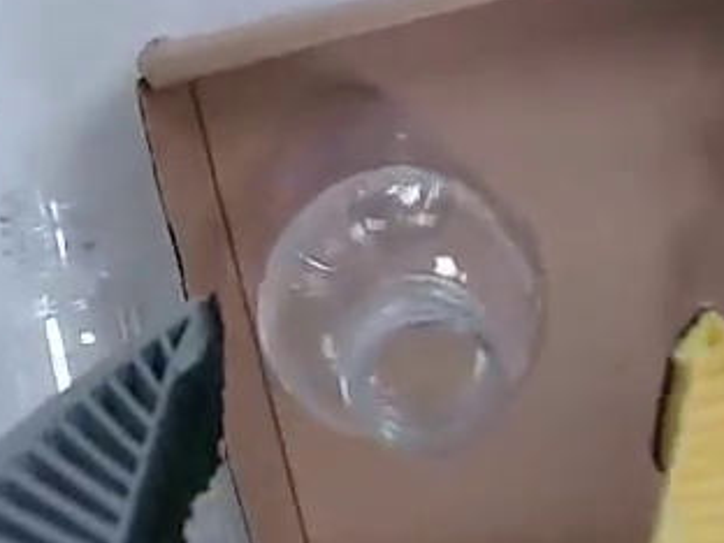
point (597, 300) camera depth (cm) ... 23.5
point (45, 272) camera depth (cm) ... 22.4
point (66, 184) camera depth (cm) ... 21.9
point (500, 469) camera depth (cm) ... 24.5
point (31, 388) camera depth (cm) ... 23.1
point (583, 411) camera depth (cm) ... 24.2
